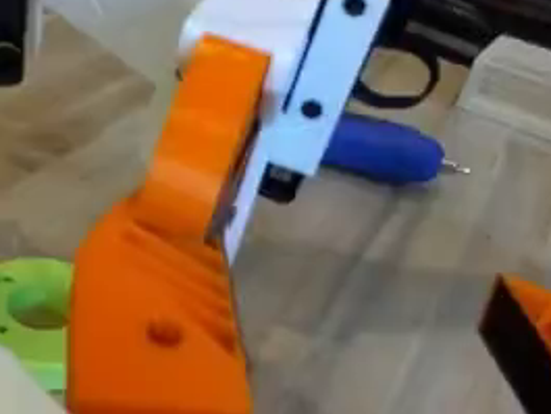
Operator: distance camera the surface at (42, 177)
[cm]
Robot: 52.9 cm.
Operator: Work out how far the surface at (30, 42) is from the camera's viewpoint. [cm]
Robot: That's 36.0 cm.
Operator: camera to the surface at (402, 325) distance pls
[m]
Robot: 0.491 m from the camera.
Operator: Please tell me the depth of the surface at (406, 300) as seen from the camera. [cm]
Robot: The camera is 51.5 cm from the surface at (406, 300).
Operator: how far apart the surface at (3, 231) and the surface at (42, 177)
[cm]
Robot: Approximately 7.4 cm.
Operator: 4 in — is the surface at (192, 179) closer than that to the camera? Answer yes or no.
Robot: no
